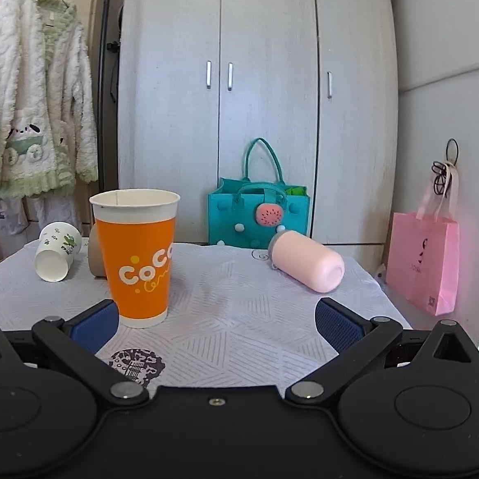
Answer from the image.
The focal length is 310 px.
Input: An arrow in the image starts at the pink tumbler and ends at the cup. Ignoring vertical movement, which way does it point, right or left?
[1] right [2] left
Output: 2
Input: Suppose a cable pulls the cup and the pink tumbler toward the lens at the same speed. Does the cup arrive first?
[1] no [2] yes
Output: 2
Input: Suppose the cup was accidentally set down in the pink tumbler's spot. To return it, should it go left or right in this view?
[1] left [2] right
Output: 1
